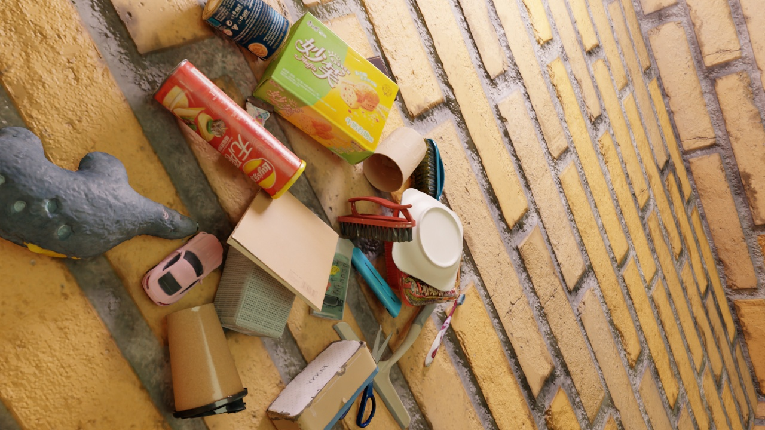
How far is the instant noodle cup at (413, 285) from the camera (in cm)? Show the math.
Opposite edges: (386, 266), (459, 295)
True span across the view ≈ 14.8 cm
Span in the image = √((459 − 386)² + (295 − 266)²) = 79 px
Focal length ≈ 550 px
Distance = focal length × true span / span in the image = 550 × 14.8 / 79 = 103.0 cm
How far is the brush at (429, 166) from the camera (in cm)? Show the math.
Opposite edges: (432, 139), (415, 188)
True span across the view ≈ 10.5 cm
Span in the image = √((432 − 415)² + (188 − 139)²) = 52 px
Distance = focal length × true span / span in the image = 550 × 10.5 / 52 = 111.1 cm
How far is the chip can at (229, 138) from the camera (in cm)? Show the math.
Opposite edges: (168, 77), (294, 183)
True span across the view ≈ 22.9 cm
Span in the image = √((294 − 168)² + (183 − 77)²) = 165 px
Distance = focal length × true span / span in the image = 550 × 22.9 / 165 = 76.3 cm
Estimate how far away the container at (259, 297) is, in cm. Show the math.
Opposite edges: (246, 256), (223, 327)
True span across the view ≈ 10.4 cm
Span in the image = √((246 − 223)² + (327 − 256)²) = 75 px
Distance = focal length × true span / span in the image = 550 × 10.4 / 75 = 76.3 cm
